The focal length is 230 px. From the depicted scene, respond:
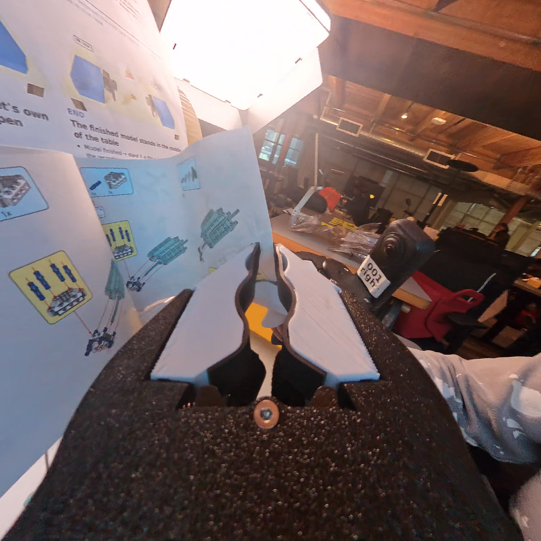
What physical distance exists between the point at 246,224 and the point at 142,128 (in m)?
0.160

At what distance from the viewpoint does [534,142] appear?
480.7 cm

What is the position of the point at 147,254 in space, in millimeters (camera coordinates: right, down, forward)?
(-108, -14, 199)

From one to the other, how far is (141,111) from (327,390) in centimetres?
26.8

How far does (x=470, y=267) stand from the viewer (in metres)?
1.207

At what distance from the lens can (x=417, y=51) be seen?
2.907 meters

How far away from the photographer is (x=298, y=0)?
32.8 cm

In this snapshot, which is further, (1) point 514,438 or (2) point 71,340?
(1) point 514,438

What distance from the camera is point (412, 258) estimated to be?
0.198 m

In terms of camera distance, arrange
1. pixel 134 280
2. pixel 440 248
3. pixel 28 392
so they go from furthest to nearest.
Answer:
1. pixel 440 248
2. pixel 134 280
3. pixel 28 392

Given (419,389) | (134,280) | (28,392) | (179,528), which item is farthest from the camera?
(134,280)

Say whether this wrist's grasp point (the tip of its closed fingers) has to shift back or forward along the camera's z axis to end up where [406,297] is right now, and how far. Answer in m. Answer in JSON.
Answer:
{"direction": "forward", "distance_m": 0.509}

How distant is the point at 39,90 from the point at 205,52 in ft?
1.348

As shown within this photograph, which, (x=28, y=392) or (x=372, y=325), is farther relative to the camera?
(x=28, y=392)

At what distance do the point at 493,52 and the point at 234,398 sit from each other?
14.655 feet

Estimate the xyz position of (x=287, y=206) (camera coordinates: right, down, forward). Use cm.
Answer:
(9.6, -36.8, 130.3)

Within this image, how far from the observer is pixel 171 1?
0.940 feet

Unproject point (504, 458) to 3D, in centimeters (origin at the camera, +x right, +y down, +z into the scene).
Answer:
(35.2, 28.3, 34.1)

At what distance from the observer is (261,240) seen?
144mm

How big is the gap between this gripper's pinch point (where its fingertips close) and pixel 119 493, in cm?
12.7

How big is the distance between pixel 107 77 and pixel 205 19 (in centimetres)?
31.0

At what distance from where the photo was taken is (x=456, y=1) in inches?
101.14

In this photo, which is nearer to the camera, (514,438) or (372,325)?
(372,325)

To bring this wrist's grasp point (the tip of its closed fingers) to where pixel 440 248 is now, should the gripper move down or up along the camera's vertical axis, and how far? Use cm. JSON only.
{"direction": "up", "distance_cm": 11.7}

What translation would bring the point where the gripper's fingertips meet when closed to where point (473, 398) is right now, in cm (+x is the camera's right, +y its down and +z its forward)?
(30.9, 20.9, 19.3)

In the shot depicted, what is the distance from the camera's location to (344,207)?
4652 millimetres

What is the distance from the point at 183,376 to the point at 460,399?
46.8 centimetres
